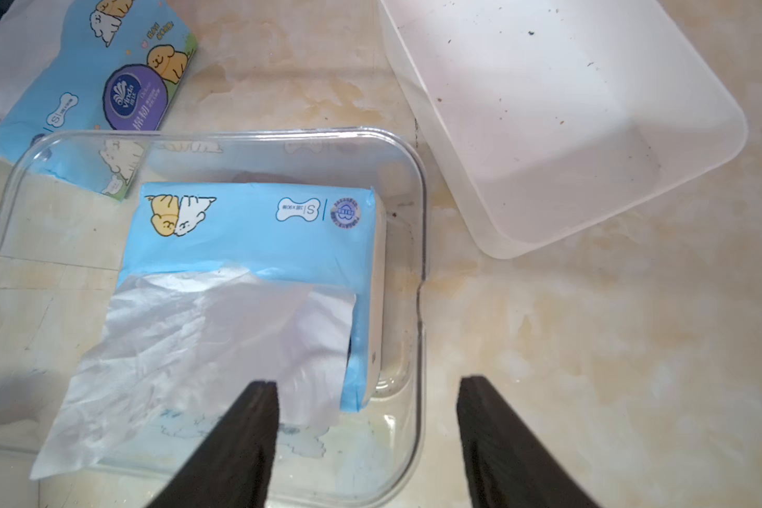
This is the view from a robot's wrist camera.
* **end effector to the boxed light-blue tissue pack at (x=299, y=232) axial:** 9 centimetres
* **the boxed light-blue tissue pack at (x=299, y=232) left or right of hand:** Left
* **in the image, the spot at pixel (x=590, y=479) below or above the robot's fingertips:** Below
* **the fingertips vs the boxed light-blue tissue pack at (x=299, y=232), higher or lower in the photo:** Lower
